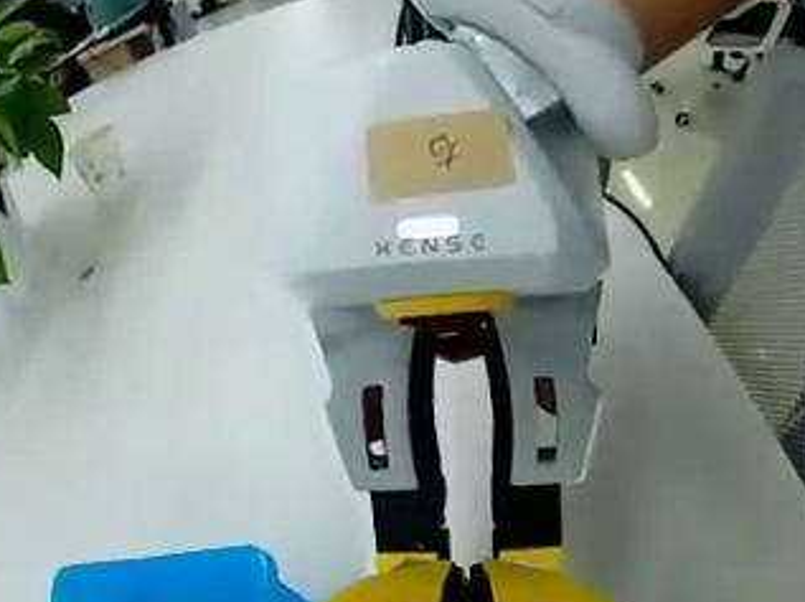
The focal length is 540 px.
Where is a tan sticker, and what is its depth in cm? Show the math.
Position in the image: (460, 151)
Endpoints: (368, 162), (512, 145)
Size in pixels = √((512 - 368)² + (162 - 145)²) = 145 px
Real size ≈ 2.5 cm
Depth = focal length × real size / size in pixels = 540 × 2.5 / 145 = 9.3 cm
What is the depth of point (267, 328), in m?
0.34
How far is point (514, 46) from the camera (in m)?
0.09
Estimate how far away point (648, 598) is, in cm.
19.4
